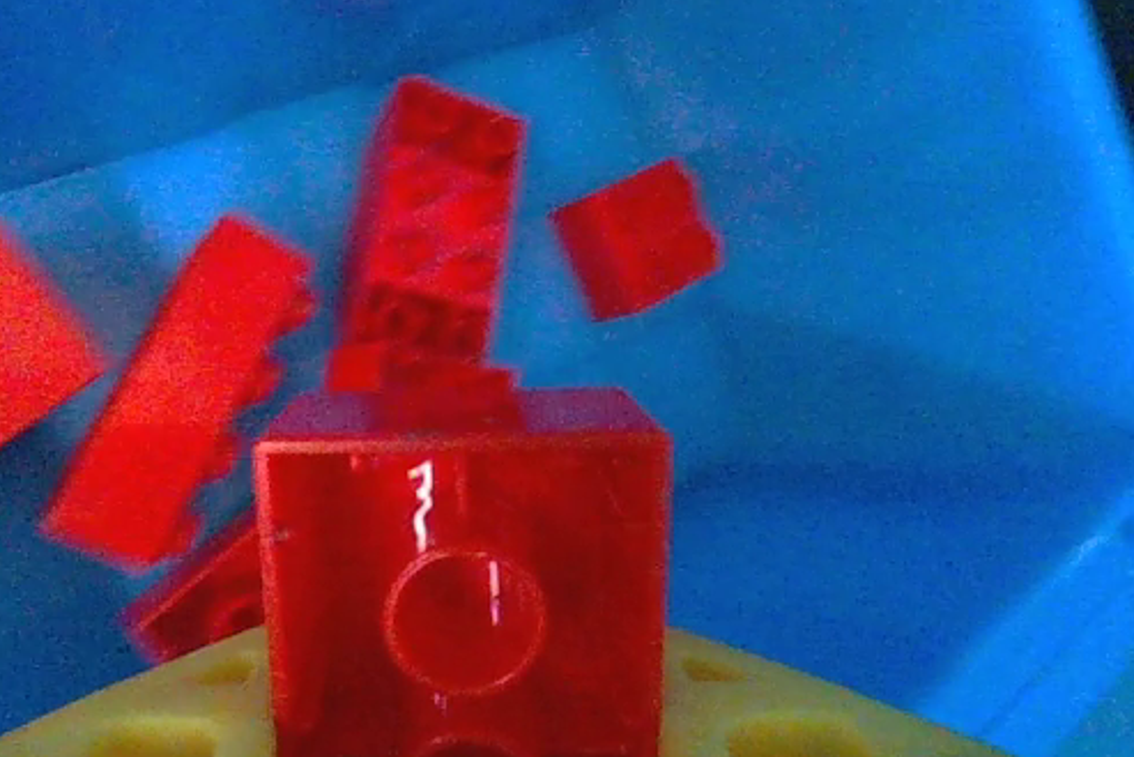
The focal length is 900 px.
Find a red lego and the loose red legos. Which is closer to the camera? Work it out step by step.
Red lego: pixel (465, 585), depth: about 6.2 cm
Loose red legos: pixel (178, 383), depth: about 15.9 cm
Comparison: 6.2 < 15.9
Answer: red lego
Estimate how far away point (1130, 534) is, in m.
0.153
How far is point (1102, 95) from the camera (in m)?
0.163
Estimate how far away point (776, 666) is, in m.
0.079
